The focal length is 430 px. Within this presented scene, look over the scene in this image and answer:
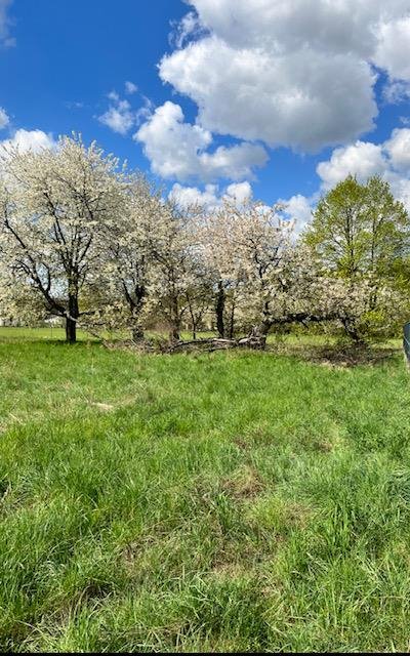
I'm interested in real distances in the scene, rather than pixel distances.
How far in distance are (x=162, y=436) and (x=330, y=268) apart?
22851mm

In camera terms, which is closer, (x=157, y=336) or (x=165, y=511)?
(x=165, y=511)

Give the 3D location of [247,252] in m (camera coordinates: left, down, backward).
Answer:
(-2.04, -3.61, -20.56)

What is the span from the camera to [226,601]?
2658 millimetres

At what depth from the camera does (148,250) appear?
25.2m

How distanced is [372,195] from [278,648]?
29.3 metres

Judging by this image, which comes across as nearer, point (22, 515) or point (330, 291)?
point (22, 515)

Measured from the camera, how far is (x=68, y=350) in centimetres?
1900

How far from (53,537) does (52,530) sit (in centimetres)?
6

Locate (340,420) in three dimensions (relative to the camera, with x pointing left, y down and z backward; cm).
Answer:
(-213, 146, -675)

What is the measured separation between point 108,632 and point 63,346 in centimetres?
1906

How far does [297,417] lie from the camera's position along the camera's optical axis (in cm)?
685

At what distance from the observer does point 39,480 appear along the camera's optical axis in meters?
4.35

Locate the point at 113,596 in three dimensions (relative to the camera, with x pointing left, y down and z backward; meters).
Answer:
(0.60, 1.75, -2.80)

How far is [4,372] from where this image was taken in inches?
475

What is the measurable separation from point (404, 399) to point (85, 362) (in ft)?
34.0

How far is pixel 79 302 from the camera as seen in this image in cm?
2736

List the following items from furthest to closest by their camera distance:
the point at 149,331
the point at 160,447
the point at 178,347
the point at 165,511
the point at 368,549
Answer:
the point at 149,331 > the point at 178,347 > the point at 160,447 > the point at 165,511 > the point at 368,549

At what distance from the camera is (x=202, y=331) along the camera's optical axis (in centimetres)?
2806

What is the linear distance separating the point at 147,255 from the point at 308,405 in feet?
63.8

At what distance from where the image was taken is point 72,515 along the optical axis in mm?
3529

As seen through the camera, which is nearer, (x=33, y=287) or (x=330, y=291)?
(x=330, y=291)

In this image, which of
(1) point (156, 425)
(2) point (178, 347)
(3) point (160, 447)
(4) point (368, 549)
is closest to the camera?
(4) point (368, 549)
